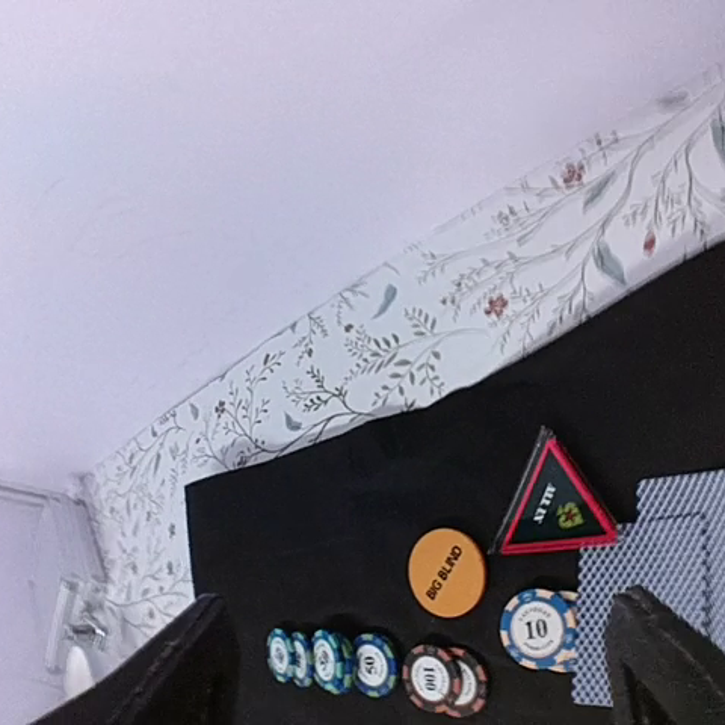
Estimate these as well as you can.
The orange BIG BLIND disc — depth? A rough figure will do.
257 mm
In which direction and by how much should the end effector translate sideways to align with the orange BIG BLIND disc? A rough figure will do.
Right: 17 mm
